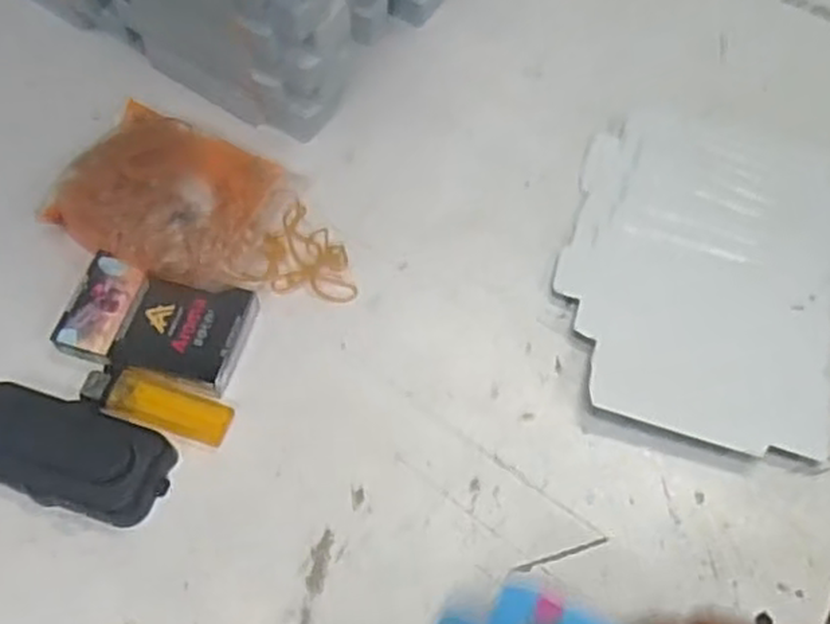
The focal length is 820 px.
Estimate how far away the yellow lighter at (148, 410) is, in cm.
44.4
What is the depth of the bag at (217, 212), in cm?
48.6
